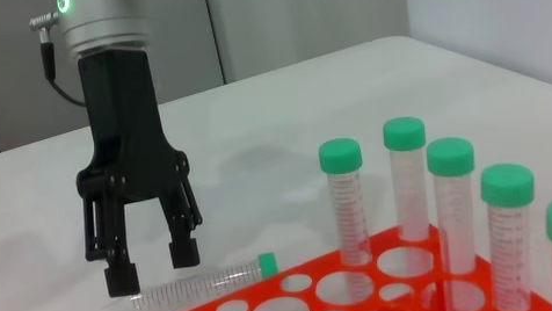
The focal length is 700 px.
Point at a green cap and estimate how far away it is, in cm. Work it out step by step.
Location: (449, 154)
Endpoints: (427, 157), (473, 157)
Span in the image = 473 - 427 = 46 px
True span: about 2.0 cm
Distance from the camera = focal length * true span / span in the image = 700 * 2.0 / 46 = 30.4 cm
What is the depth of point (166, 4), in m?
2.372
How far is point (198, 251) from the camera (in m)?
0.522
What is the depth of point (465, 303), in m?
0.340
